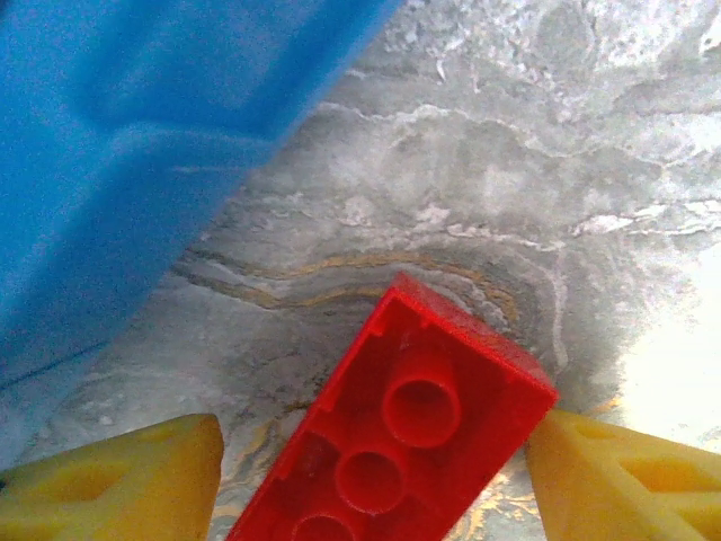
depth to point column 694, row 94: 8.0 centimetres
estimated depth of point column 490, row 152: 8.6 centimetres
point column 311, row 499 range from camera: 7.7 centimetres
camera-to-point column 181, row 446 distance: 7.6 centimetres
